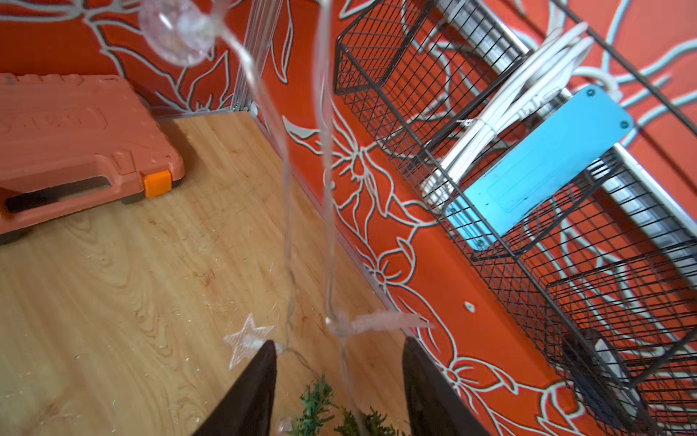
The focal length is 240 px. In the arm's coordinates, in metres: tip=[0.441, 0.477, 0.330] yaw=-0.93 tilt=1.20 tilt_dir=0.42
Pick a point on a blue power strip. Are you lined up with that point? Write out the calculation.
Blue power strip: at (591, 121)
Spot straight below the gripper: (219, 399)
Gap right in the image ≈ 0.191 m
Gap up in the image ≈ 0.167 m
Image right, in the arm's axes = (cos(yaw), sin(yaw)) = (cos(-0.93), sin(-0.93)) = (0.598, -0.802)
Image up, in the arm's axes = (-sin(yaw), cos(yaw)) = (0.802, 0.598)
Move = gap right × image right + gap up × image up = 0.191 × (0.598, -0.802) + 0.167 × (0.802, 0.598) = (0.248, -0.053) m
New position = tip + move = (0.441, 0.477) + (0.248, -0.053) = (0.689, 0.424) m
Distance to move = √(0.248² + (-0.053)²) = 0.254 m
Lined up (within 0.02 m)? 0.254 ≥ 0.02, so no
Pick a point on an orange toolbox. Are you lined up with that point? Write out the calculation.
Orange toolbox: at (88, 152)
Spot straight below the gripper: (219, 399)
Gap right in the image ≈ -0.239 m
Gap up in the image ≈ 0.231 m
Image right, in the arm's axes = (cos(yaw), sin(yaw)) = (cos(-0.93), sin(-0.93)) = (0.598, -0.802)
Image up, in the arm's axes = (-sin(yaw), cos(yaw)) = (0.802, 0.598)
Move = gap right × image right + gap up × image up = -0.239 × (0.598, -0.802) + 0.231 × (0.802, 0.598) = (0.042, 0.330) m
New position = tip + move = (0.441, 0.477) + (0.042, 0.330) = (0.483, 0.807) m
Distance to move = √(0.042² + 0.330²) = 0.333 m
Lined up (within 0.02 m)? 0.333 ≥ 0.02, so no
